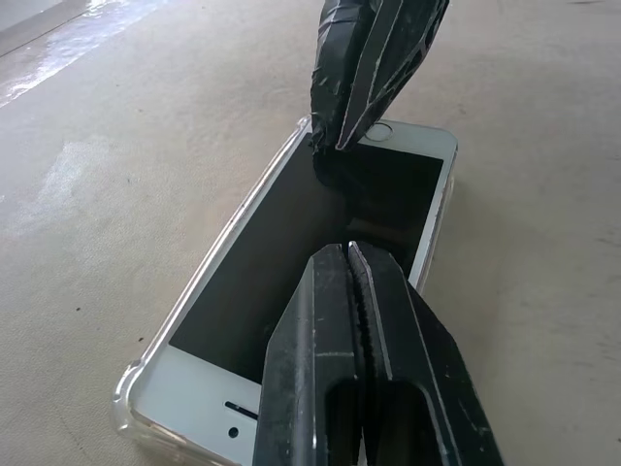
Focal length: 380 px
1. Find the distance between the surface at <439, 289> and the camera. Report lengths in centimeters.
11.6 cm
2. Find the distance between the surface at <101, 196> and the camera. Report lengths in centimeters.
13.7 cm
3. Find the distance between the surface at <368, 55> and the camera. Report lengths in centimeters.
11.3 cm
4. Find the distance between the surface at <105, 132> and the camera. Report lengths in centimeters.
15.8 cm
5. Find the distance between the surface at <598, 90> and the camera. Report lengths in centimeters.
17.8 cm
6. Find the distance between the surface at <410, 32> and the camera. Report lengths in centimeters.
11.1 cm
